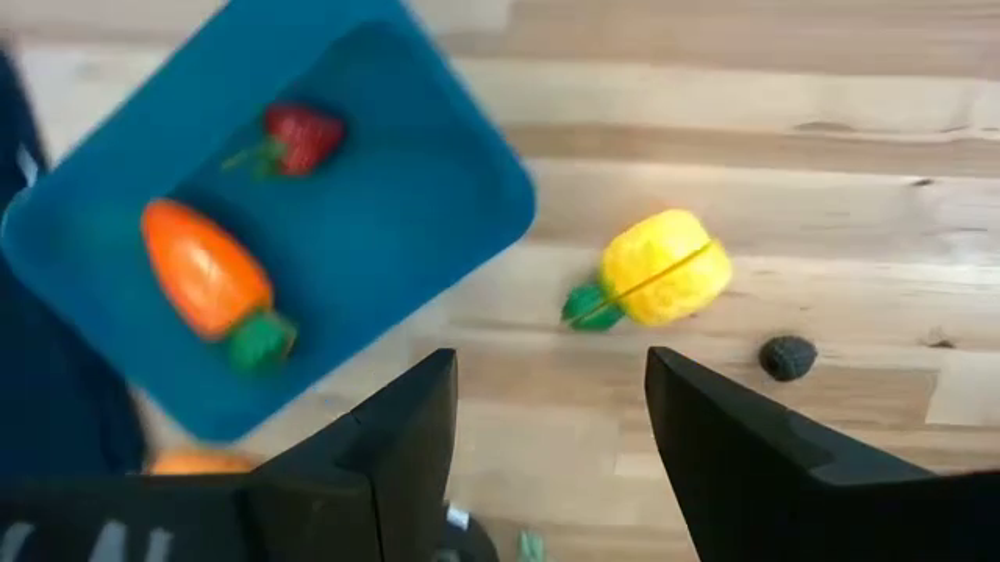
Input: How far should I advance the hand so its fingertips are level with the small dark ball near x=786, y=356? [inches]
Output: 5.0 inches
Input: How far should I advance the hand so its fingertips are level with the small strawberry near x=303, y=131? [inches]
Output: 5.3 inches
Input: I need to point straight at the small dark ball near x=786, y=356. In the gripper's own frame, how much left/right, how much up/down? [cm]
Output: right: 12.8 centimetres; down: 6.8 centimetres
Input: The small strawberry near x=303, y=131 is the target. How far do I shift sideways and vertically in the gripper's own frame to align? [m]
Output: left: 0.101 metres; up: 0.039 metres
